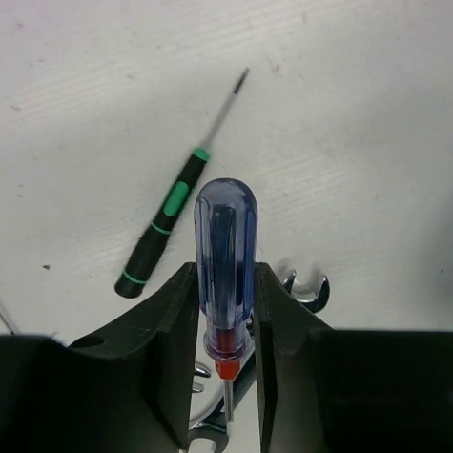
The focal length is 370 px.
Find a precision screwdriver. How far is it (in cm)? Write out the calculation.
Pixel: (147, 253)
Opposite edges: (124, 296), (246, 67)
Span in pixels = √((246 − 124)² + (296 − 67)²) = 259 px
Physical span ≈ 14.9 cm
Depth = focal length × physical span ÷ span in pixels = 370 × 14.9 ÷ 259 = 21.3 cm
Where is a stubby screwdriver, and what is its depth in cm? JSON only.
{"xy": [225, 204], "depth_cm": 10.7}
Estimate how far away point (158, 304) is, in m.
0.10
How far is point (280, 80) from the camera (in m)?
0.20
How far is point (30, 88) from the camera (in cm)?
19.1
